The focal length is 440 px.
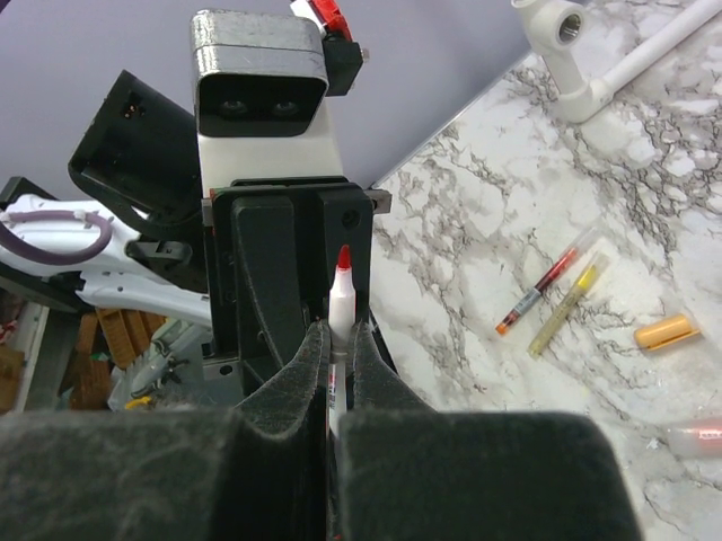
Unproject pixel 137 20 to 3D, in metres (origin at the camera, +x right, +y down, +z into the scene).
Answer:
(-0.261, -0.290, 0.500)

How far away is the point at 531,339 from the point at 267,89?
37.6 cm

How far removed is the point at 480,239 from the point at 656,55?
0.892 ft

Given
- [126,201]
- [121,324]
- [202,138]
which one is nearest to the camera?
[202,138]

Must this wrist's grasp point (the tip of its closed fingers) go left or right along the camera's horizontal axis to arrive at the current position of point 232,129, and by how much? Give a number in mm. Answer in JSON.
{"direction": "left", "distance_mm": 43}

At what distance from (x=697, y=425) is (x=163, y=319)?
223.5 cm

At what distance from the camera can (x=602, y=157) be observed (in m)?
0.479

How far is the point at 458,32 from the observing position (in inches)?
24.49

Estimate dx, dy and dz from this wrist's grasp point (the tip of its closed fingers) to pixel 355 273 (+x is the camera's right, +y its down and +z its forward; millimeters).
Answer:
(2, -20, 28)

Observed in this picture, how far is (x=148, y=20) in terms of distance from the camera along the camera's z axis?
503 millimetres

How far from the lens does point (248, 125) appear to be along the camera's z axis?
6.39 inches

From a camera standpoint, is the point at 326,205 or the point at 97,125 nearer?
the point at 326,205

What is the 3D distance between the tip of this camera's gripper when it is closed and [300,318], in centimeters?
2.5

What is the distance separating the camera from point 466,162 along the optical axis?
1.974 ft

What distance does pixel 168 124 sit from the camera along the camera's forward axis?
21.5 cm

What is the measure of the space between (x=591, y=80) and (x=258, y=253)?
0.483 metres

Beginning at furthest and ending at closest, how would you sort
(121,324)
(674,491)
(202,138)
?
(121,324) → (674,491) → (202,138)

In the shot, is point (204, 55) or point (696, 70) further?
point (696, 70)

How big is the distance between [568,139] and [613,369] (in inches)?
10.93

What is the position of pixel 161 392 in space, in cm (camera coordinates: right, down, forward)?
(-36.9, 21.7, 79.9)

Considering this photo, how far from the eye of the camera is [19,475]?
32 mm

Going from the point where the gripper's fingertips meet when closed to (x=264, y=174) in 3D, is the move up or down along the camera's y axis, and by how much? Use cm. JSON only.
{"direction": "up", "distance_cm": 5.9}

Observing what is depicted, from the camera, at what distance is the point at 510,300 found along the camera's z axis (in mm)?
471

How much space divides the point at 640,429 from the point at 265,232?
13.74 inches

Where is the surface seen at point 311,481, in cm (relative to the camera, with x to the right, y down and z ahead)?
(-1.0, 3.9, 8.3)

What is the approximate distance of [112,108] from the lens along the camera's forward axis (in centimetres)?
20.1

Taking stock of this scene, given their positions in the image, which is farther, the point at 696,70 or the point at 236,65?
the point at 696,70
